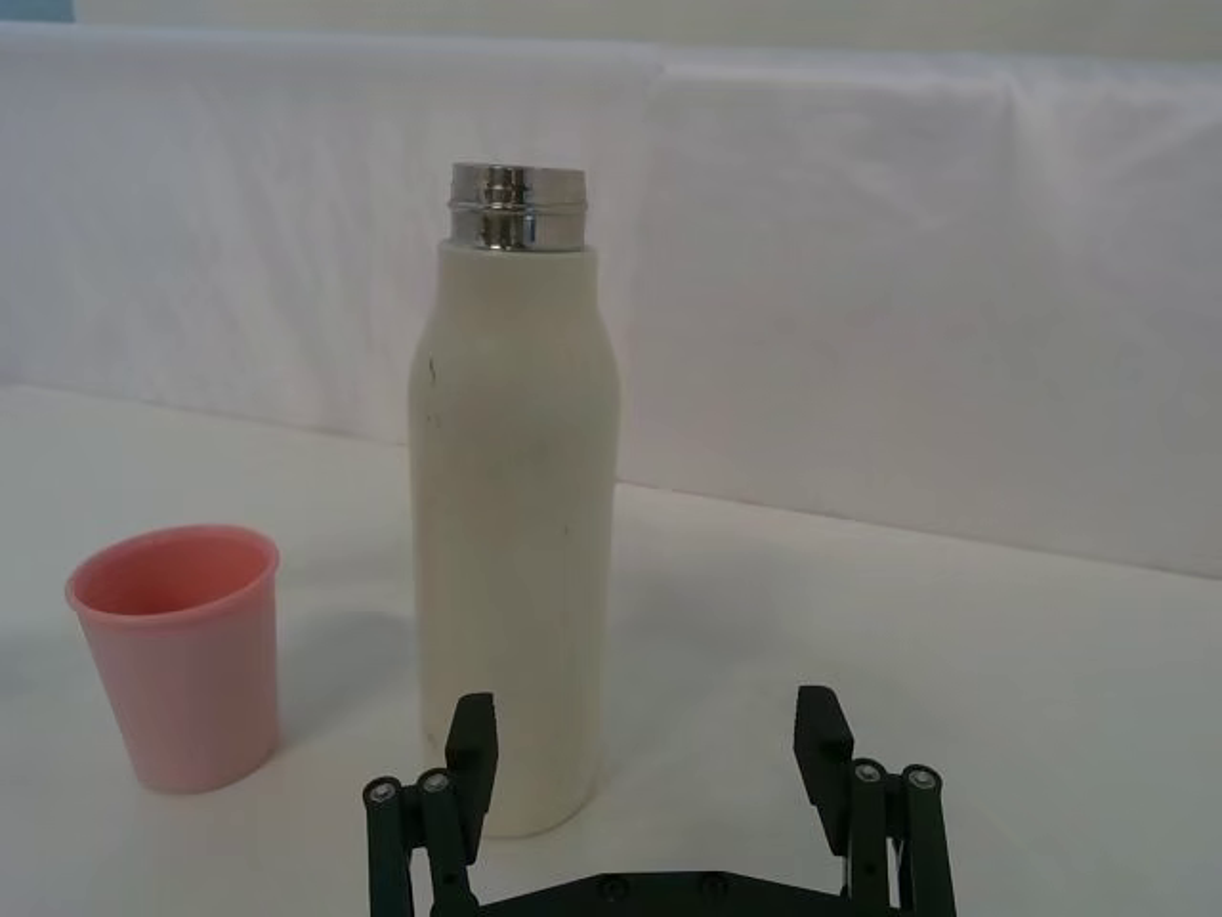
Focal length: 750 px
Prompt: How long would the pink cup at column 176, row 652 be if I held it up to a ruler?
(1) 0.100 m
(2) 0.061 m
Response: 1

Prompt: How much distance lies between the pink cup at column 176, row 652 and the thermos at column 516, row 516, point to point?
(1) 0.129 m
(2) 0.202 m
(3) 0.317 m
(4) 0.495 m
Response: 1

Prompt: Checking: how far is the thermos at column 516, row 516 from my camera right now?
(1) 0.134 m
(2) 0.080 m
(3) 0.223 m
Response: 3

